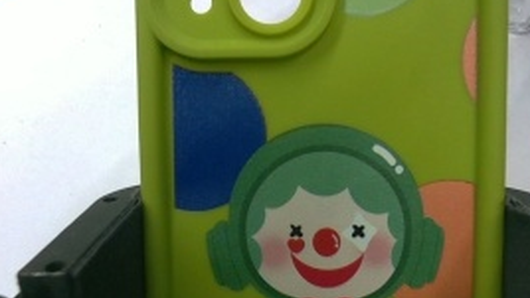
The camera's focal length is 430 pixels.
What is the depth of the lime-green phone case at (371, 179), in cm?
8.2
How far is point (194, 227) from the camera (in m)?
0.08
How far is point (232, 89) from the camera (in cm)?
7.9
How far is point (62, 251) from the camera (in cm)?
6.7
